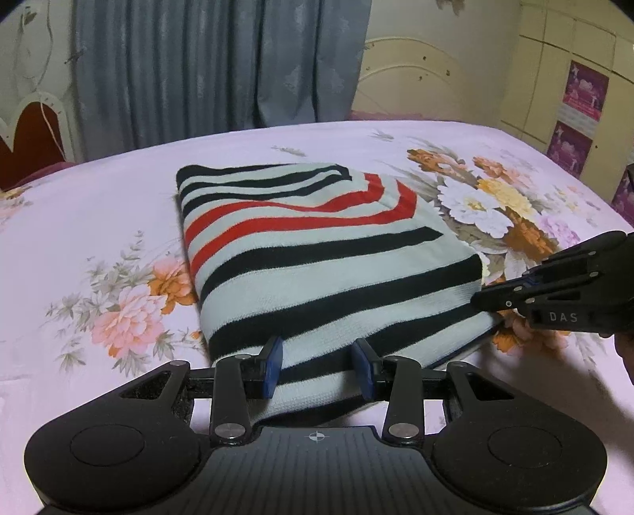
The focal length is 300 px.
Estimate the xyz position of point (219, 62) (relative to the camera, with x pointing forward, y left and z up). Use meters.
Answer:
(1.173, 0.520, 1.117)

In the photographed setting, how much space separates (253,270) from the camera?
186mm

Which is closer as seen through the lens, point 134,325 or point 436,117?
point 134,325

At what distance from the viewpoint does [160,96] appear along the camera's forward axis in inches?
44.27

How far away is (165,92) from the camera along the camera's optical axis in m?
1.123

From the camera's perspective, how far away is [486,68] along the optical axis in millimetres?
1809

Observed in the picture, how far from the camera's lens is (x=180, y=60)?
3.492 feet

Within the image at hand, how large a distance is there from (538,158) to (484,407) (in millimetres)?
1013

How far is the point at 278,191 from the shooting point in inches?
11.66

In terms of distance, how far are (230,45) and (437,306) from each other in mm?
1598

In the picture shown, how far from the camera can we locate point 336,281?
0.193m

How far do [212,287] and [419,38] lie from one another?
2.223 m

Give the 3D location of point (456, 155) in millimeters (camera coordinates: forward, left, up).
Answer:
(541, -286, 258)

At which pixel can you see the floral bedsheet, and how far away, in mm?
(99, 206), 316 mm

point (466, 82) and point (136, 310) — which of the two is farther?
point (466, 82)

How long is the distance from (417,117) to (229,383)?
231.8 centimetres

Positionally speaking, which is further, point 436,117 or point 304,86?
point 436,117

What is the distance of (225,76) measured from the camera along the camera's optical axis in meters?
1.238
